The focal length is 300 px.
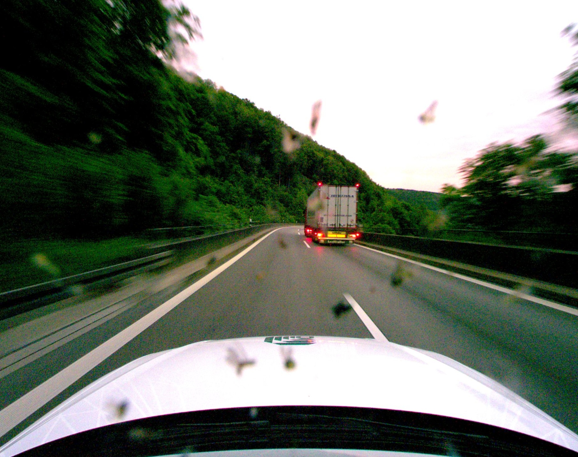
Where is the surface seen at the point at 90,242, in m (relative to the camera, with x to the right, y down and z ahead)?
(-6.44, 0.46, 9.83)

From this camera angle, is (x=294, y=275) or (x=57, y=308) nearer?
(x=57, y=308)

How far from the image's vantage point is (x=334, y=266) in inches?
414

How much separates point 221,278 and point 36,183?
586cm

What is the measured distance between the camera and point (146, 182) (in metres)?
14.6

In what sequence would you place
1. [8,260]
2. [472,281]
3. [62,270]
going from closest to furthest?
[62,270], [8,260], [472,281]

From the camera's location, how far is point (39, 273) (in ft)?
19.8

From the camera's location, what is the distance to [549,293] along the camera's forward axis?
6.03 metres

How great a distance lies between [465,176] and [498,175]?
2475 millimetres

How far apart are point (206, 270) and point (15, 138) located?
24.8ft

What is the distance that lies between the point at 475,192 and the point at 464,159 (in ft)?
11.7

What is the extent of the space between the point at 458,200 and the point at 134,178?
30.2 metres

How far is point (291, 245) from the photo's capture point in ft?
62.6

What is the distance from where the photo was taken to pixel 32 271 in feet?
20.0

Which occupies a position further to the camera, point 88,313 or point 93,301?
point 93,301

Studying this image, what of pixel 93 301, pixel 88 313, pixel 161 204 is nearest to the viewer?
pixel 88 313

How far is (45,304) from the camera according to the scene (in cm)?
402

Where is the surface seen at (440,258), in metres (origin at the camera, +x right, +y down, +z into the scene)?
(5.77, 1.11, 11.74)

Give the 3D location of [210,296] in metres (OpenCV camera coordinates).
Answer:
(-1.61, 1.37, 6.26)

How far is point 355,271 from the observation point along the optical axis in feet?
30.8

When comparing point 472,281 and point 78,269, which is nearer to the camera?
point 78,269

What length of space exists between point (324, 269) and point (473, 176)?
22229 millimetres

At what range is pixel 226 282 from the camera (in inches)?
306
